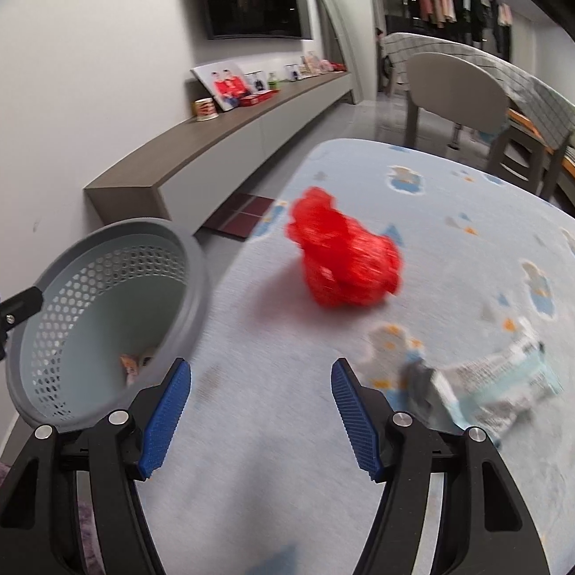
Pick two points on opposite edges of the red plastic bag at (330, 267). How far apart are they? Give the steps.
Physical span ≈ 6.5 cm
Opposite edges: (311, 294), (361, 225)
Apparent span = √((361 - 311)² + (294 - 225)²) = 85 px
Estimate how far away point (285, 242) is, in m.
0.265
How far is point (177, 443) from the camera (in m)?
0.161
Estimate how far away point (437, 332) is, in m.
0.184
